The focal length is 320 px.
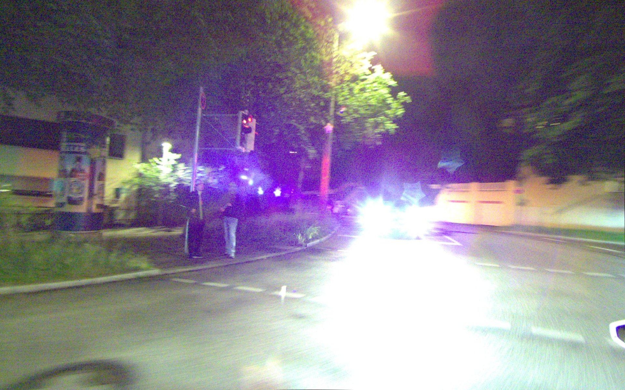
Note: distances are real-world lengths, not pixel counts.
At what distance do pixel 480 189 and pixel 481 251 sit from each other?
869 inches

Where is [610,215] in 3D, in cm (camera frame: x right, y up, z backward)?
(1982, -117, -2148)

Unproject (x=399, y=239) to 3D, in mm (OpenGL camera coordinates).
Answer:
(3033, -1448, -11489)

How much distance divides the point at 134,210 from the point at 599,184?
2930cm

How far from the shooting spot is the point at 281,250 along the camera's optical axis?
860cm

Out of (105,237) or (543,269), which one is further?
(105,237)

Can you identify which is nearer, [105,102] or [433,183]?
[105,102]

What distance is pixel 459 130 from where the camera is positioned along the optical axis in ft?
103

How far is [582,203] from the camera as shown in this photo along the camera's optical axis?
2270cm

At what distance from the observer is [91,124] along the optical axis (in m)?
10.9

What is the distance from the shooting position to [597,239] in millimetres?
13501

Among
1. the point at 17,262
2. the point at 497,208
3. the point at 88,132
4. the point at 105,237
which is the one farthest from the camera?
the point at 497,208

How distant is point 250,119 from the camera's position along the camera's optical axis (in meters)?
8.35

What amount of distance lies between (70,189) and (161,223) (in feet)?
21.6

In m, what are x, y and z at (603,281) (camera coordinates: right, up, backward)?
(5.53, -1.57, -6.15)

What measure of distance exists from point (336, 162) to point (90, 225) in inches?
1574

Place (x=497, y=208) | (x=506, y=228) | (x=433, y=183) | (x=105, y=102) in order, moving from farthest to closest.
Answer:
(x=433, y=183) > (x=497, y=208) > (x=506, y=228) > (x=105, y=102)

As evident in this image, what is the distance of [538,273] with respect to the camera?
22.1ft

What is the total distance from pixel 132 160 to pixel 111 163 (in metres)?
0.97

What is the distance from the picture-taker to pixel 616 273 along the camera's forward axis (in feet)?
22.4

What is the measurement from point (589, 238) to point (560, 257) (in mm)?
7294

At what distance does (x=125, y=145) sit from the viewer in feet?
53.9
